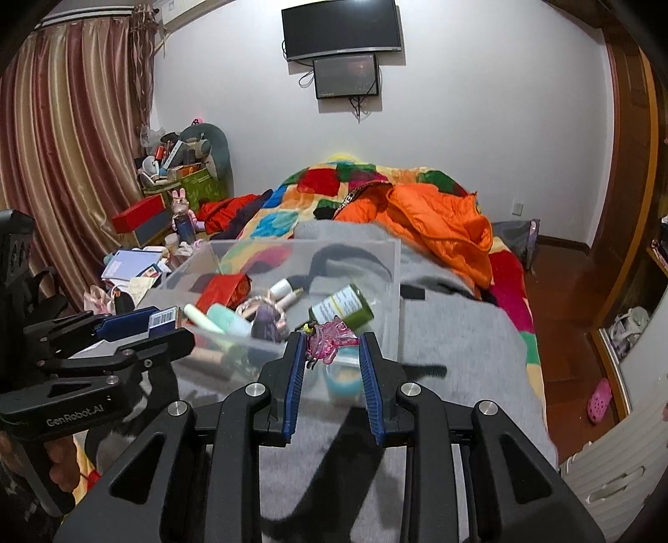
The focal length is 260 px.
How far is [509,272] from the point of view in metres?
0.574

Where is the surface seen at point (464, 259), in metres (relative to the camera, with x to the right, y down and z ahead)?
(0.259, -0.034, 0.441)

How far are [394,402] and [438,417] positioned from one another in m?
0.016

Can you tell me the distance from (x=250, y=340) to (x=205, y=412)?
0.106 meters

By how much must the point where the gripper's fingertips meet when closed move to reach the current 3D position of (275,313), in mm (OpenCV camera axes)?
(-57, 2, 138)

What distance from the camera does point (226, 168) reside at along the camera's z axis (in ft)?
5.629

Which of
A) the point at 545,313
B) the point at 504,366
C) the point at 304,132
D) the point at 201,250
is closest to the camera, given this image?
the point at 504,366

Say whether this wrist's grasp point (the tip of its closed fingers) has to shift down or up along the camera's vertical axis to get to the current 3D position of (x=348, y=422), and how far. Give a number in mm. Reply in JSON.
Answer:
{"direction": "down", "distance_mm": 80}

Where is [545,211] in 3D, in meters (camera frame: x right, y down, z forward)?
(1.685, -0.510, 1.417)

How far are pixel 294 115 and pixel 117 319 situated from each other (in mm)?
1789

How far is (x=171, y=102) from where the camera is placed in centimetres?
151.9

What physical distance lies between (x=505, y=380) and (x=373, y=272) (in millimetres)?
189

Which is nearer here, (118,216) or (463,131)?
(118,216)

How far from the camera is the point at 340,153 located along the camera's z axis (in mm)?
1628

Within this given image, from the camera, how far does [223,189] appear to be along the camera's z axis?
6.057ft

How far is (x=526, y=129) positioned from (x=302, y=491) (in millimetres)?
2038

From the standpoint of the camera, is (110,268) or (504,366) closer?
(504,366)

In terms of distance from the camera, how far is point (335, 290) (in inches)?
12.53

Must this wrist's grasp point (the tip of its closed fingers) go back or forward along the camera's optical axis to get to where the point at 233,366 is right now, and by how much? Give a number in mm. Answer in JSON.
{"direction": "forward", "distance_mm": 73}

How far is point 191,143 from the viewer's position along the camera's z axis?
5.169ft

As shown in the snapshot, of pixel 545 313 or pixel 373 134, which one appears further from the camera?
pixel 373 134

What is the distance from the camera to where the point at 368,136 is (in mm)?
1513

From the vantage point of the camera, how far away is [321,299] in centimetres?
31.8

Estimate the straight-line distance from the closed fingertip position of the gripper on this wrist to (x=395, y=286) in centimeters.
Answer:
9.8

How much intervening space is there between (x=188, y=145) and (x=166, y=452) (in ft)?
6.882

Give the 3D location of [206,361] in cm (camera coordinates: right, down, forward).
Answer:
(-11.5, 7.9, 21.5)

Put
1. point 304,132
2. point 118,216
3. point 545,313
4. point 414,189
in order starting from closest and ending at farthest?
point 414,189 < point 118,216 < point 545,313 < point 304,132
